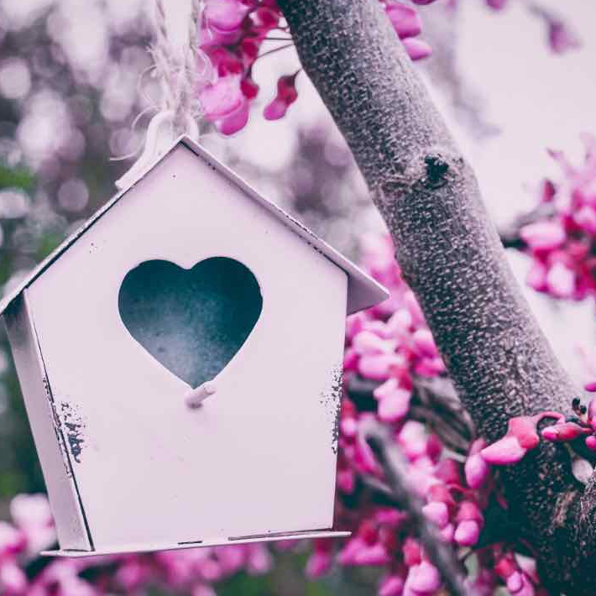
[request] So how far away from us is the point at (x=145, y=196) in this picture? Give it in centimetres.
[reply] 23.7
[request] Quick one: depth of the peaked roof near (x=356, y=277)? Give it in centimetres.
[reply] 25.5
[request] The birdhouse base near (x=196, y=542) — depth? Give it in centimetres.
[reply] 22.9
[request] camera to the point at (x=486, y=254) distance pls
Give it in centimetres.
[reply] 24.5
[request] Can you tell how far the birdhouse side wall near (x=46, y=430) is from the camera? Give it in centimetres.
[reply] 24.1
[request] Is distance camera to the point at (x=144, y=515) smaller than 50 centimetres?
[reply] Yep.
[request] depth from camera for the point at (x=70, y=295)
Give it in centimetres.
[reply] 23.1
